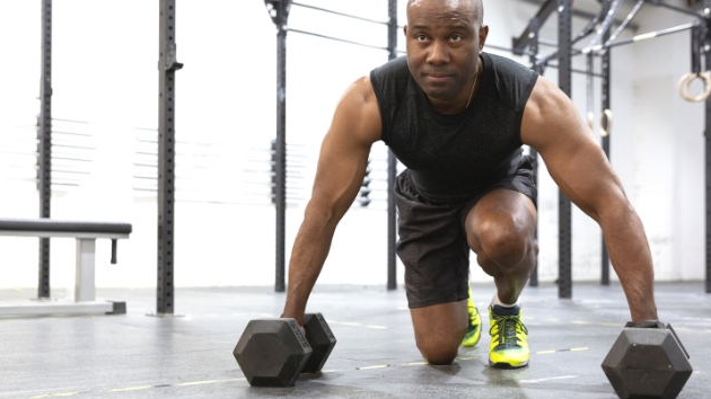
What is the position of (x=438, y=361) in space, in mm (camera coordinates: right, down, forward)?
(230, 450, 2214)

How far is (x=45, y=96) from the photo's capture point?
4.94 m

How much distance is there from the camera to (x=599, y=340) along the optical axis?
9.90 feet

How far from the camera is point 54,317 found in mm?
3890

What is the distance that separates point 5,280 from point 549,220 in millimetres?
6941

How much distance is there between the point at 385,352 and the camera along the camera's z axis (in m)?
2.56

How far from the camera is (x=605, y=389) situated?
1800mm

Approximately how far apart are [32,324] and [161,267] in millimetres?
676

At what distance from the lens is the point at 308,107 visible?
865 cm

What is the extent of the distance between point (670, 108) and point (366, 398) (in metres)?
11.3

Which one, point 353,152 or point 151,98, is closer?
point 353,152

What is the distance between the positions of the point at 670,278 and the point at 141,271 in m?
8.08

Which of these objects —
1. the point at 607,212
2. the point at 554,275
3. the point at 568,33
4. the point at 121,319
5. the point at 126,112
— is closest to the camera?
the point at 607,212

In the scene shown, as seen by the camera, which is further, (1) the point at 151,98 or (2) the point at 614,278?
(2) the point at 614,278

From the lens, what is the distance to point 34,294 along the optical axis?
5.77m

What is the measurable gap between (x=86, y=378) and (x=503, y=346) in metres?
1.09

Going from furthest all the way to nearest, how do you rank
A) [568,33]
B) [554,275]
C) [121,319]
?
[554,275] → [568,33] → [121,319]

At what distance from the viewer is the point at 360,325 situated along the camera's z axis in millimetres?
3644

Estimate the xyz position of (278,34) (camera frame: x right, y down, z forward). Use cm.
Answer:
(-68, -146, 700)

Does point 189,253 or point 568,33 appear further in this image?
point 189,253

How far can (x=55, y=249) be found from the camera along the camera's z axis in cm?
694

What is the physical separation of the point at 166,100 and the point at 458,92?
2.39 meters

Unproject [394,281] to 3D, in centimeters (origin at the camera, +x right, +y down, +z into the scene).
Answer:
(36, 75, 732)
